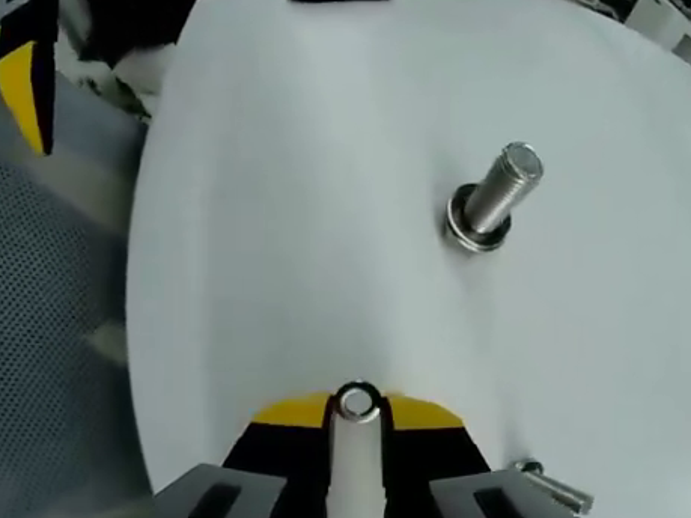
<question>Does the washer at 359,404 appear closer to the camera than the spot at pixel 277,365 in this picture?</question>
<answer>yes</answer>
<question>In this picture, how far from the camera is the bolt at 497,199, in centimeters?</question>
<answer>12.2 cm</answer>
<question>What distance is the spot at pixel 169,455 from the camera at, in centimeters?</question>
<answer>13.1 cm</answer>
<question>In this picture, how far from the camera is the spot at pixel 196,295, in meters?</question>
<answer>0.159 m</answer>
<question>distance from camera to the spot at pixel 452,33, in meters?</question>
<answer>0.229 m</answer>
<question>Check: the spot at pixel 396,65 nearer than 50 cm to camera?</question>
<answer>yes</answer>
